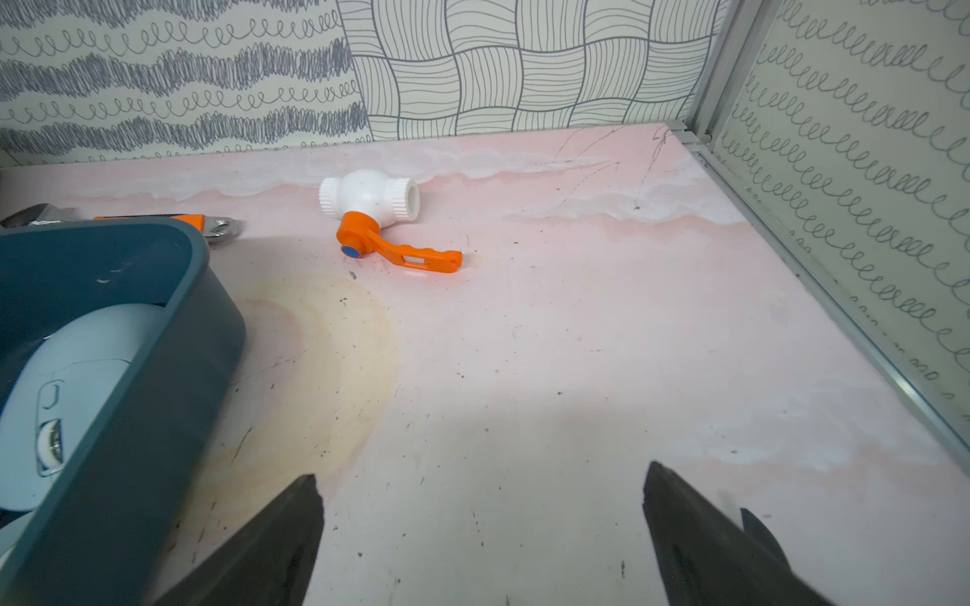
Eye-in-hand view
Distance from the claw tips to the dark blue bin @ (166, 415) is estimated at 14.0 cm.
